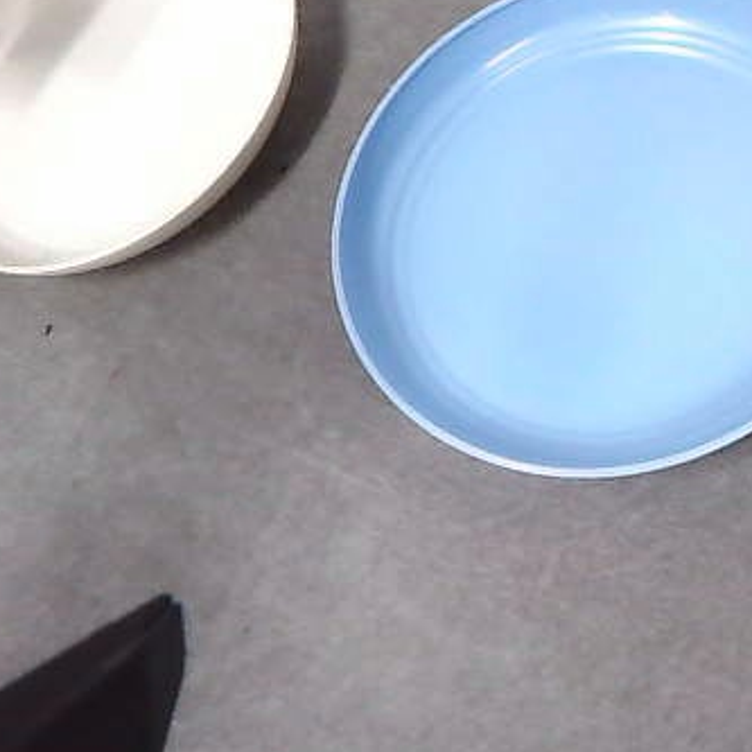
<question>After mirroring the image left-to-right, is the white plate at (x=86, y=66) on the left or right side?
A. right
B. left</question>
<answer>A. right</answer>
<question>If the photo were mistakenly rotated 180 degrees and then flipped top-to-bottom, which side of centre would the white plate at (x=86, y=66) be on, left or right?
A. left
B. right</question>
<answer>B. right</answer>
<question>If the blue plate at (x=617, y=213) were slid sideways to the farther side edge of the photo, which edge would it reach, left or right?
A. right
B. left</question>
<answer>B. left</answer>
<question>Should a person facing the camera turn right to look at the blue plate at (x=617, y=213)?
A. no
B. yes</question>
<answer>A. no</answer>
